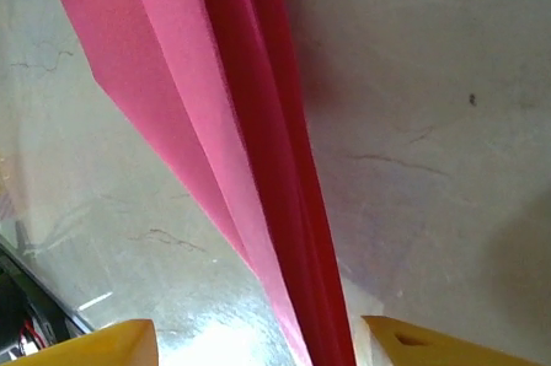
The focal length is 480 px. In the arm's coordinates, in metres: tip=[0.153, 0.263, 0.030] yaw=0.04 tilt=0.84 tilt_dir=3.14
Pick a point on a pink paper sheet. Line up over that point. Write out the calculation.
Pink paper sheet: pixel (191, 49)
Spot straight below the gripper: (327, 293)
Gap right in the picture ≈ -0.028 m
Gap up in the picture ≈ 0.051 m
Picture right, in the arm's axes = (cos(yaw), sin(yaw)) = (cos(0.04), sin(0.04)) = (0.999, 0.040)
Picture up, in the arm's axes = (-sin(yaw), cos(yaw)) = (-0.040, 0.999)
Move = gap right × picture right + gap up × picture up = -0.028 × (0.999, 0.040) + 0.051 × (-0.040, 0.999) = (-0.030, 0.050) m
New position = tip + move = (0.153, 0.263) + (-0.030, 0.050) = (0.123, 0.313) m
Length of the move = √((-0.030)² + 0.050²) = 0.058 m
Lined up before moving (within 0.02 m)? 0.058 ≥ 0.02, so no
